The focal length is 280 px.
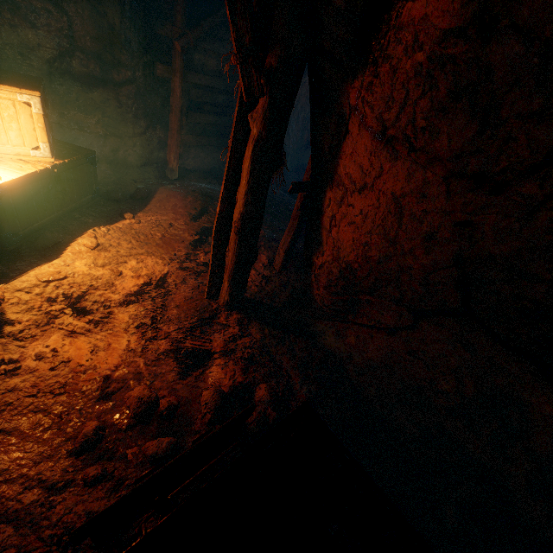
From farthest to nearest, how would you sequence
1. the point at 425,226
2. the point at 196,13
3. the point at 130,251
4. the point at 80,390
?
1. the point at 196,13
2. the point at 130,251
3. the point at 80,390
4. the point at 425,226

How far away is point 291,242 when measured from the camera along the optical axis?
4812mm

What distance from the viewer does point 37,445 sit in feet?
7.48

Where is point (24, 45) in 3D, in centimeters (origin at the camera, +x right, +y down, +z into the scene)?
(-415, -381, 455)

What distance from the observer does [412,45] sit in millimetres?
1822

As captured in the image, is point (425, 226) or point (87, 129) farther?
point (87, 129)

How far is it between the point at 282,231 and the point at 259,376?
12.8 ft

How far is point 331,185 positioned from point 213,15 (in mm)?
5499

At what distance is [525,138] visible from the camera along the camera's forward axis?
1.70 metres

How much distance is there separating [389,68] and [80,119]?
21.2ft

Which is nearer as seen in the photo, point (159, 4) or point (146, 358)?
point (146, 358)

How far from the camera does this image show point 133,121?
642cm

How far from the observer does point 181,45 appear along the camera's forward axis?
18.0ft

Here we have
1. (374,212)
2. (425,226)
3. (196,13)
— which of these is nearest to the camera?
(425,226)

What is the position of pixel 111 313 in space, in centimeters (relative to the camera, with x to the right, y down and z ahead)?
(-207, 46, 347)

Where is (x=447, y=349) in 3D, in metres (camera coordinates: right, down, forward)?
(1.61, 0.69, 2.61)

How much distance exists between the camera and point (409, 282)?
2.55 metres

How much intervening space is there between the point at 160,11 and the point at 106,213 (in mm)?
4017

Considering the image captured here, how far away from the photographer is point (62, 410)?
99.4 inches

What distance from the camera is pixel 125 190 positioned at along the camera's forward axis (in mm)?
6137

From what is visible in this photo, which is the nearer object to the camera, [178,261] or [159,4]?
[178,261]

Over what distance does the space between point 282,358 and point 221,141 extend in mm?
6575

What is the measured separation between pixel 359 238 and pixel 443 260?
2.36 ft
